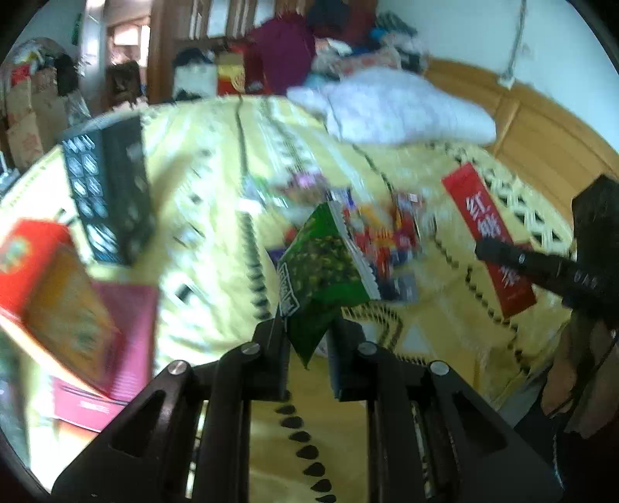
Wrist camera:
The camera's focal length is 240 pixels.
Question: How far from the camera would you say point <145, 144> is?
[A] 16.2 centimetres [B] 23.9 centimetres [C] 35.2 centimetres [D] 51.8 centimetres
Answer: [D]

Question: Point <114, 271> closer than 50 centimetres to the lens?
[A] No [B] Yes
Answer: [B]

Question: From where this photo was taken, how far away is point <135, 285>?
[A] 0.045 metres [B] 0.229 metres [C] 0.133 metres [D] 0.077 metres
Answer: [B]

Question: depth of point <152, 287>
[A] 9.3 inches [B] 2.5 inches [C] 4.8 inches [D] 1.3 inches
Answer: [A]

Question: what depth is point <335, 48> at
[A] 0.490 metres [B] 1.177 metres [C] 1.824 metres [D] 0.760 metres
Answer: [B]

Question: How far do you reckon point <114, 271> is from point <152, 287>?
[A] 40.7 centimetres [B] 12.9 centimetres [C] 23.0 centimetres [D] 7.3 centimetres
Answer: [D]

